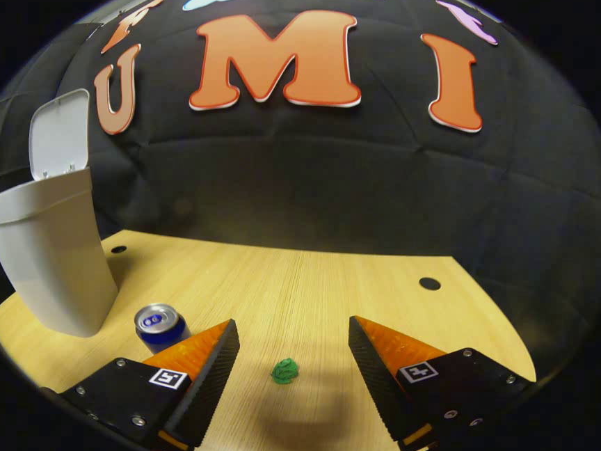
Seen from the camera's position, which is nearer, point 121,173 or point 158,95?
point 158,95

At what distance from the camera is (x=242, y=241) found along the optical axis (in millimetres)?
561

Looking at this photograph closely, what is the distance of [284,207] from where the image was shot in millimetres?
502

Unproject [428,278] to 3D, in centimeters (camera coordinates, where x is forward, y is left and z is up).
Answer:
(43.5, -29.3, -13.6)

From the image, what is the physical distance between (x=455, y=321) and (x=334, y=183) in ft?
1.313

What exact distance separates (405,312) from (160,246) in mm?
604

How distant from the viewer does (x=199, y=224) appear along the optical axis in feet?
1.800

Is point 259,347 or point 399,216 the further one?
point 399,216

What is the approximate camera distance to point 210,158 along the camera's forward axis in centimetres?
45.7

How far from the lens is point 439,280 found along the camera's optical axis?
42.5cm

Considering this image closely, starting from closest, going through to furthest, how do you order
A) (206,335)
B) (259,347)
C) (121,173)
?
(206,335) → (259,347) → (121,173)

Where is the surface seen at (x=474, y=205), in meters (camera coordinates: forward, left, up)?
(0.445, -0.453, 0.057)

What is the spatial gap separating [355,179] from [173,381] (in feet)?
1.535

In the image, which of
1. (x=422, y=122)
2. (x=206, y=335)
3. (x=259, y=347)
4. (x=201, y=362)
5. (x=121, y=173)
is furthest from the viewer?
(x=121, y=173)

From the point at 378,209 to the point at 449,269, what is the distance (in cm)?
26.0

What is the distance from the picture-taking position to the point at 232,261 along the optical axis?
483 millimetres

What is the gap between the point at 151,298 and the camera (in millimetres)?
322

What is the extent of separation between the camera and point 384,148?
1.362 ft

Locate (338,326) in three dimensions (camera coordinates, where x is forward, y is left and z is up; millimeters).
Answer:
(312, -62, -178)

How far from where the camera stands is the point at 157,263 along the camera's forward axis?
440 millimetres

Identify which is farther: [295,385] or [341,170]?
[341,170]

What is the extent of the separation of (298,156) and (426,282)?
415 millimetres

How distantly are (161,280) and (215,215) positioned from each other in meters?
0.231
